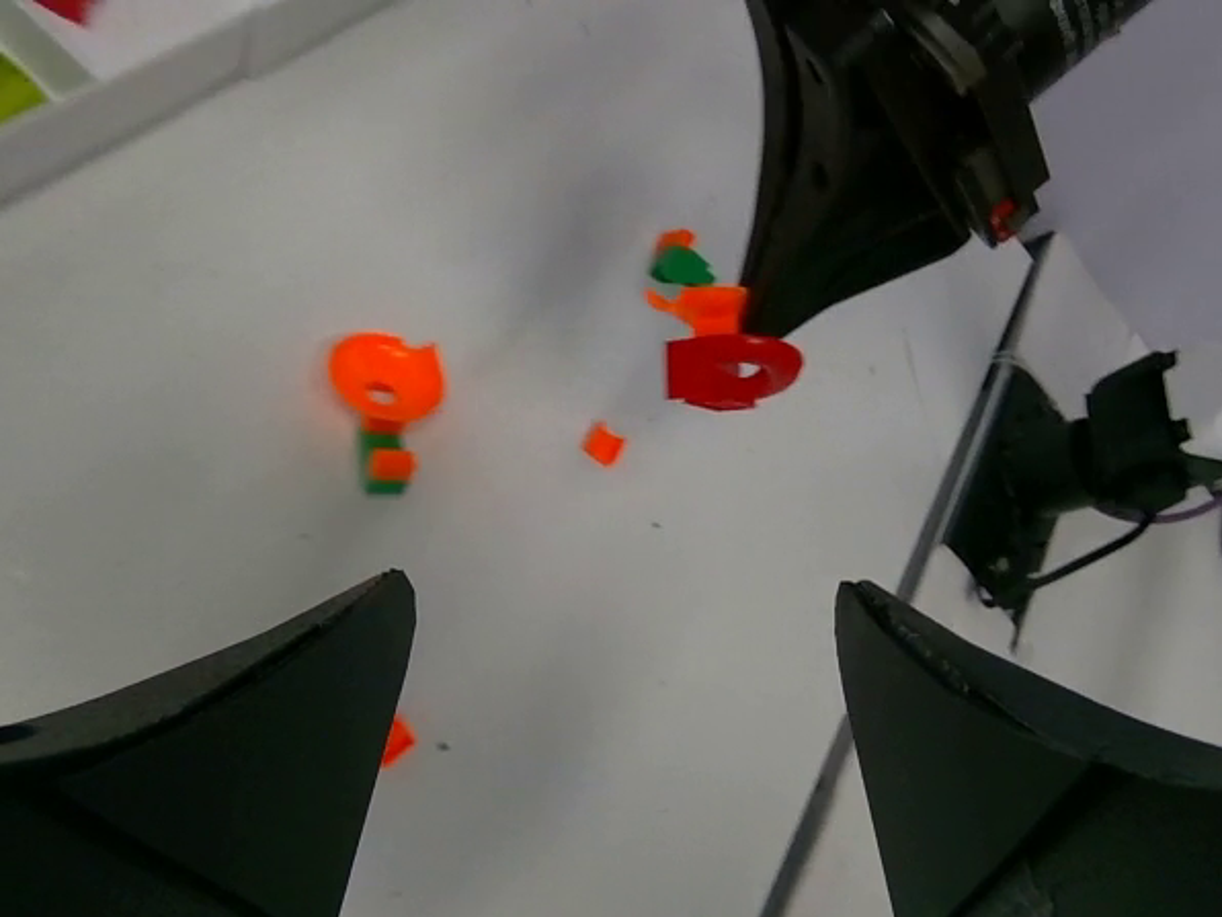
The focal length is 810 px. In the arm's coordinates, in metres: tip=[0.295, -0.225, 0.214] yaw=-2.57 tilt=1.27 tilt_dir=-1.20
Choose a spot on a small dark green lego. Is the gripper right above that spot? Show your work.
Small dark green lego: pixel (677, 265)
Going straight down, the gripper lands at: (352, 682)
Gap right in the picture ≈ 0.138 m
Gap up in the picture ≈ 0.233 m
Picture right, in the arm's axes = (cos(yaw), sin(yaw)) = (cos(-2.57), sin(-2.57)) = (-0.841, -0.541)
Picture up, in the arm's axes = (-sin(yaw), cos(yaw)) = (0.541, -0.841)
Move = gap right × picture right + gap up × picture up = 0.138 × (-0.841, -0.541) + 0.233 × (0.541, -0.841) = (0.010, -0.271) m
Goal = tip + move = (0.295, -0.225) + (0.010, -0.271) = (0.305, -0.496) m
Distance to move = √(0.010² + (-0.271)²) = 0.271 m
Lined up (within 0.02 m)? 0.271 ≥ 0.02, so no
